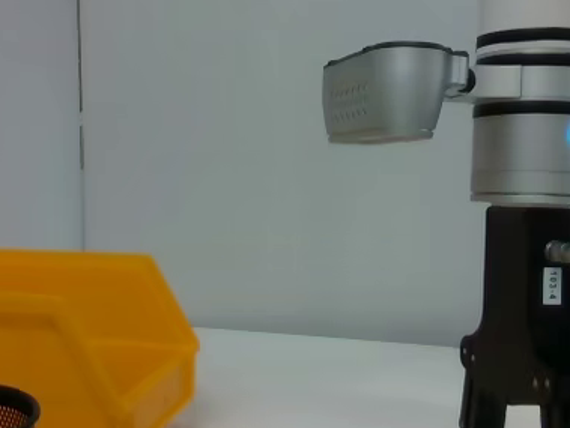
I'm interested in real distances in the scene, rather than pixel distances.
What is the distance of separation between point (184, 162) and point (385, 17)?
23.8cm

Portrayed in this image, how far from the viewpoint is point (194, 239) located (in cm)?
91.5

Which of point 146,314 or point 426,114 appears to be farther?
point 146,314

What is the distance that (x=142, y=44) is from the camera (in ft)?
2.948

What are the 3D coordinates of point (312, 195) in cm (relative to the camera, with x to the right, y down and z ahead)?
(2.6, -1.7, 88.9)

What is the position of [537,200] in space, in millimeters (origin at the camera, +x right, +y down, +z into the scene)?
(118, -6, 446)

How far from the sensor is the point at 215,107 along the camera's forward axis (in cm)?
89.5

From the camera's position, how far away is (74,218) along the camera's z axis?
914mm

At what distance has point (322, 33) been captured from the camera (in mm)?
870

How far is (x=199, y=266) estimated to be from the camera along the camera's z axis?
917 mm

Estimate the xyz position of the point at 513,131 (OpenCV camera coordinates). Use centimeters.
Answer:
(10.7, -3.9, 44.7)

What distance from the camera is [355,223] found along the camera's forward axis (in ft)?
2.903

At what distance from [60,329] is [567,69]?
0.286 m

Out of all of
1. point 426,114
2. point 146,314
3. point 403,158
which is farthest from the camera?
point 403,158

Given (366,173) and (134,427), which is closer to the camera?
(134,427)

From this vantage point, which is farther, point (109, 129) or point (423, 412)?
point (109, 129)

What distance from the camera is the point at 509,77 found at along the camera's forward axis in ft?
1.460

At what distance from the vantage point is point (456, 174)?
0.864 meters

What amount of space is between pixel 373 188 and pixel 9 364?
18.04 inches

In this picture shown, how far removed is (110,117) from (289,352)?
29.9cm

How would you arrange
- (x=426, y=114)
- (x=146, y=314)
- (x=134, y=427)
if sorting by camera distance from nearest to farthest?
(x=426, y=114)
(x=134, y=427)
(x=146, y=314)

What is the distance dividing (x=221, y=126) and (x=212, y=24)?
0.326 feet

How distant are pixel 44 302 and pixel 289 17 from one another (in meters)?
0.473
